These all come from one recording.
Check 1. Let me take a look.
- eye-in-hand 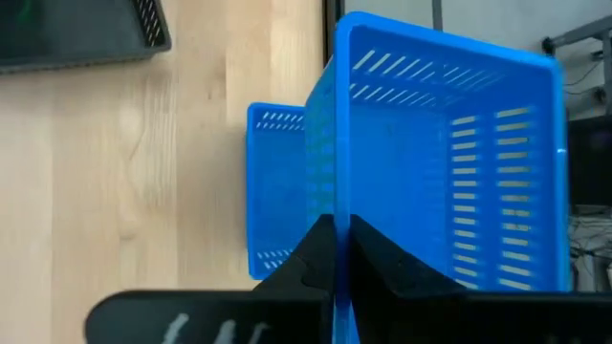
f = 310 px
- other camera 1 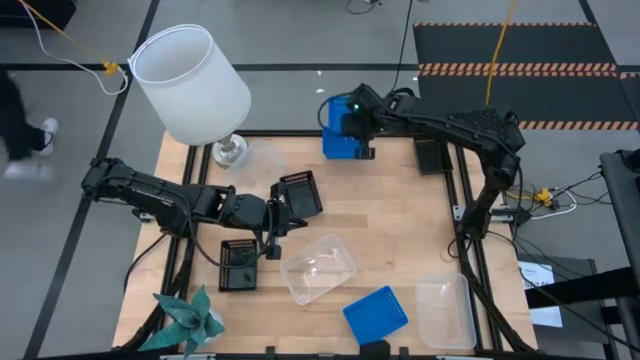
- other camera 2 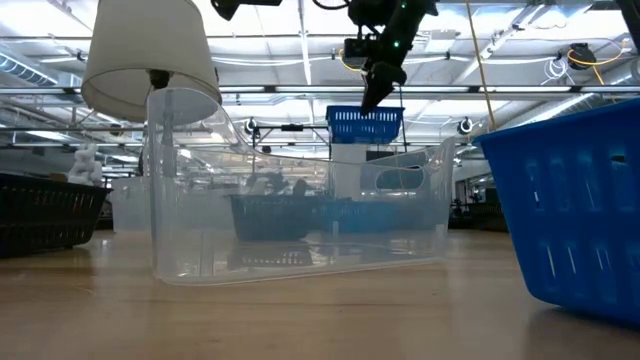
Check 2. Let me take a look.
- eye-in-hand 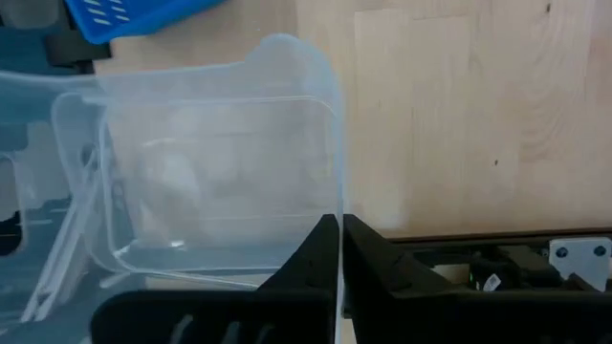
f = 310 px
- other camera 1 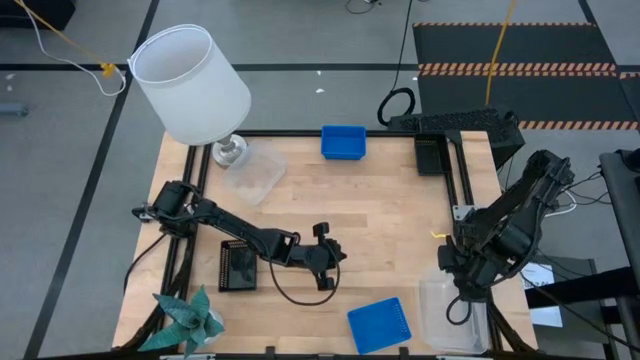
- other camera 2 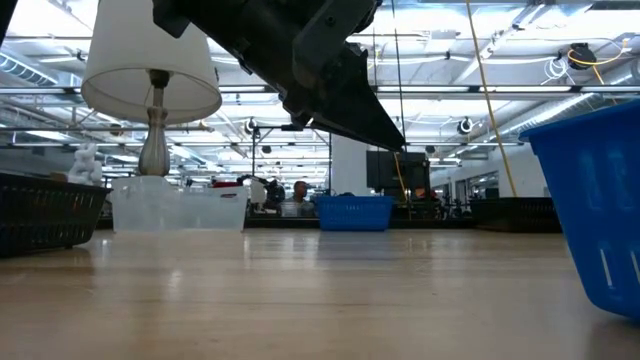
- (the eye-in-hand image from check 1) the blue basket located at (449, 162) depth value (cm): 17.6
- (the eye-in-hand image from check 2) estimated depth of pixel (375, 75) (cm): 26.6
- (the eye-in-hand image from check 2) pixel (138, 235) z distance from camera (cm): 31.5
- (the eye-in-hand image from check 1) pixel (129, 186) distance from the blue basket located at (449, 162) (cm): 25.5
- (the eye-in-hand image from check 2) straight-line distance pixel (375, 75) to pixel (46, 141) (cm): 31.8
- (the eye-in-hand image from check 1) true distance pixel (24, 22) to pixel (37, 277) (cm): 20.1
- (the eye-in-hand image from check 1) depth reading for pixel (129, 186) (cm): 27.0
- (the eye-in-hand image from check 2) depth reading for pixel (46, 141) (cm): 29.8
